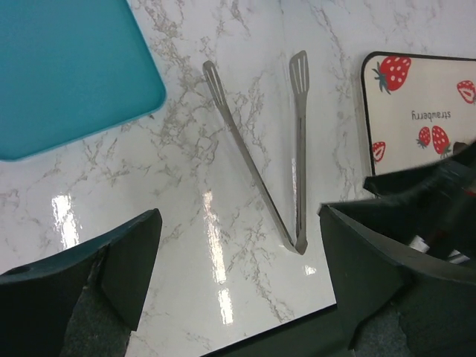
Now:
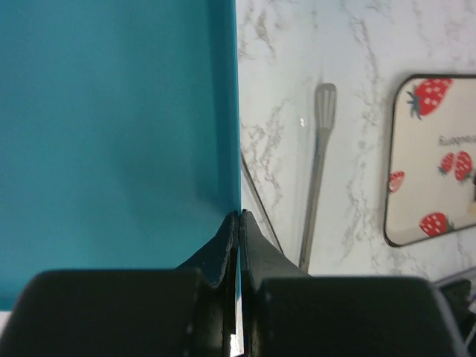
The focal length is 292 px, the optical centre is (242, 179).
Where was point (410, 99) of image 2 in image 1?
[377, 75]
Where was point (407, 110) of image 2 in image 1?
[376, 85]
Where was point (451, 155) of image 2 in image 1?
[427, 129]
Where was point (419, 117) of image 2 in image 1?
[388, 91]
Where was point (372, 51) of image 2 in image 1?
[335, 34]
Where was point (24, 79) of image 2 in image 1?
out of view
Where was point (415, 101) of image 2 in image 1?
[381, 77]
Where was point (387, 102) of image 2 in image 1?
[356, 77]
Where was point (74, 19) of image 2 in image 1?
out of view
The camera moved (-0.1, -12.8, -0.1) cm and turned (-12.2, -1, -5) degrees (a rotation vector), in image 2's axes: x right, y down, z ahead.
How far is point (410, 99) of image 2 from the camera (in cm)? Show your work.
Match in image 1: (377, 75)
Lens distortion: small
Without the rotation = (377, 75) rotated by (12.2, 1, 5) degrees = (410, 11)
Disparity in y = 11 − 99 = -88 px
Pixels from centre = 11 − 179 = -168 px
Depth = (focal length × move down − pixels from centre × move ahead) ÷ disparity = (292 × (-12.8) − (-168) × (-0.1)) ÷ (-88) = (-3737.6 − 16.8) ÷ (-88) = -3754.4 ÷ (-88) = 42.7 cm
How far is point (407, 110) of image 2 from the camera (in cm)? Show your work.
Match in image 1: (376, 85)
Lens distortion: small
Without the rotation = (376, 85) rotated by (12.2, 1, 5) degrees = (407, 23)
Disparity in y = 23 − 110 = -87 px
Pixels from centre = 23 − 179 = -156 px
Depth = (focal length × move down − pixels from centre × move ahead) ÷ disparity = (292 × (-12.8) − (-156) × (-0.1)) ÷ (-87) = (-3737.6 − 15.6) ÷ (-87) = -3753.2 ÷ (-87) = 43.1 cm
